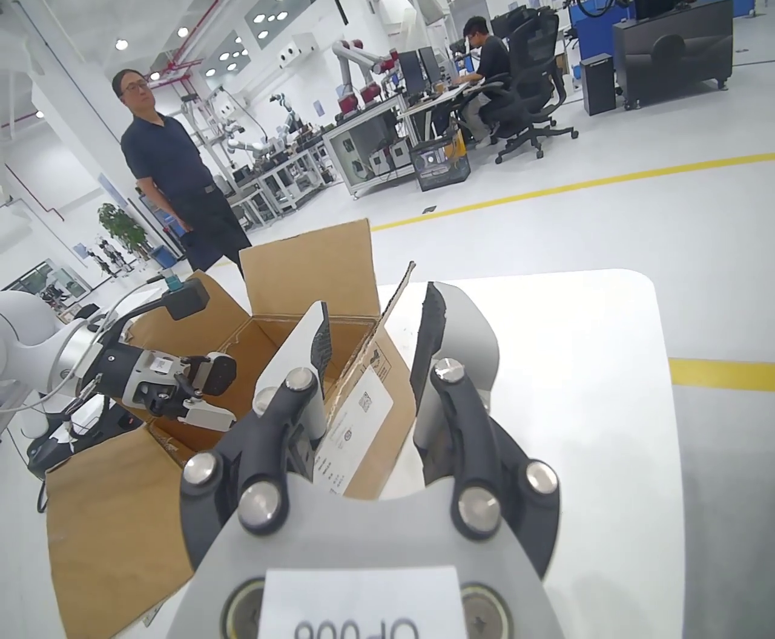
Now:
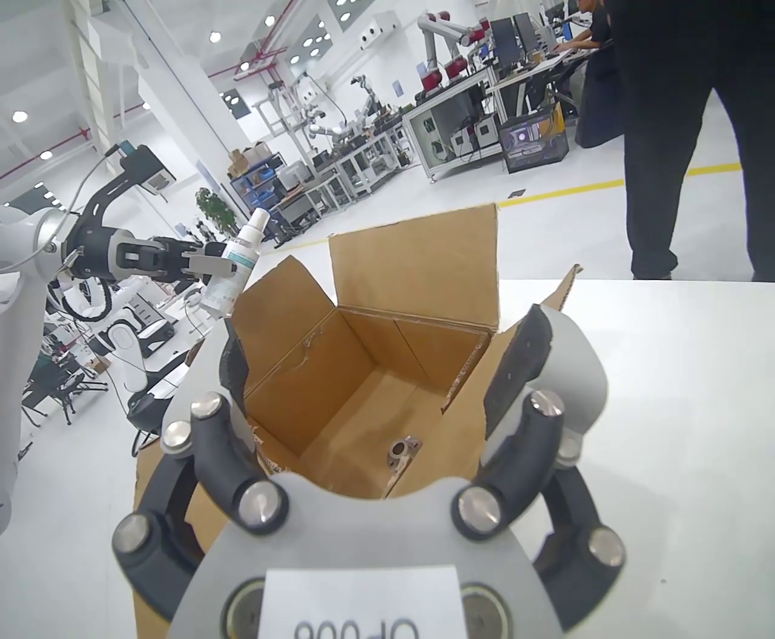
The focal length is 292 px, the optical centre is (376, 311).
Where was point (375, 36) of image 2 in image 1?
[294, 56]
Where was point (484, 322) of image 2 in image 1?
[370, 314]
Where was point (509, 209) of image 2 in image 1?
[422, 223]
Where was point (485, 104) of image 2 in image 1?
[398, 129]
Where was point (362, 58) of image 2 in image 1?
[281, 77]
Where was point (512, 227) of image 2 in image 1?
[428, 239]
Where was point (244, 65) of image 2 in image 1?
[155, 75]
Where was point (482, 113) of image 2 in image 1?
[396, 136]
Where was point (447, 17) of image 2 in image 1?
[360, 45]
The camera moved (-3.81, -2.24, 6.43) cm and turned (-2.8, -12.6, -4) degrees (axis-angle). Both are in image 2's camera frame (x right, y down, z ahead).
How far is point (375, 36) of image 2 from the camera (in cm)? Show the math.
Same point in image 1: (294, 56)
Lens distortion: too large to triangulate
Estimated depth ≈ 517.9 cm
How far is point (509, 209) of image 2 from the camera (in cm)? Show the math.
Same point in image 1: (422, 223)
Lens distortion: small
With the camera's turn undone = (422, 223) rotated by (2.8, 12.6, 4) degrees = (500, 207)
Parallax in x = 500 - 509 = -9 px, too small to triangulate
Estimated depth ≈ 213.3 cm
